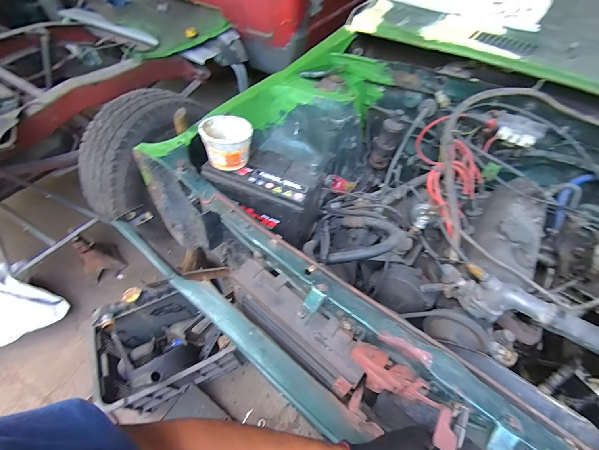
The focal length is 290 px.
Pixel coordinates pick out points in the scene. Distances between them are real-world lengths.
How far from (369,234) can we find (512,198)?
0.341 metres

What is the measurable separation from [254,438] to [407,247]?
54.6 centimetres

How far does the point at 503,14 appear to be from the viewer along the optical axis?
81.8 centimetres

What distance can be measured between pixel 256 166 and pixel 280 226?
140mm

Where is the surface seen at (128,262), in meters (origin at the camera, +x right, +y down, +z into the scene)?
(-0.986, 0.218, 1.693)

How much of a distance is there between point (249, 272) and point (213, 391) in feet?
3.270

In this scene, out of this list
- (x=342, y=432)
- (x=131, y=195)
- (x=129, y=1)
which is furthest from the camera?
(x=129, y=1)

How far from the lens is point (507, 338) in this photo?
59.4 cm

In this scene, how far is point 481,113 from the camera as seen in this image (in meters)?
0.761

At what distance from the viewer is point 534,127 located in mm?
685

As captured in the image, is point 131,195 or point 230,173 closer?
point 230,173

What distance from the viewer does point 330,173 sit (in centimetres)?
90.4

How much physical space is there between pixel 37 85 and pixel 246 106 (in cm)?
210.9

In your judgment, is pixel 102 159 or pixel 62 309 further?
pixel 62 309

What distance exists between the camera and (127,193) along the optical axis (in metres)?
1.371

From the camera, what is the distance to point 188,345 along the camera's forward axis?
3.905 ft

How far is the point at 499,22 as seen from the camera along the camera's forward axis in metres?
0.813

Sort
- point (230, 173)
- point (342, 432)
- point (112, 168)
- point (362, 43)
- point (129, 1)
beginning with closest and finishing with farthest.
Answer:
point (342, 432) → point (230, 173) → point (362, 43) → point (112, 168) → point (129, 1)

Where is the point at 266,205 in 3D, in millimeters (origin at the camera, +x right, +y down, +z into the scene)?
(-68, -41, 610)

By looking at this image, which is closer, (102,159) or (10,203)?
(102,159)

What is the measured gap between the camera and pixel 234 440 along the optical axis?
329mm

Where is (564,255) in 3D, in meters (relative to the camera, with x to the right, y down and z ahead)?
(0.627, 0.072, 0.695)

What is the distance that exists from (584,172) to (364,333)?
2.377 ft
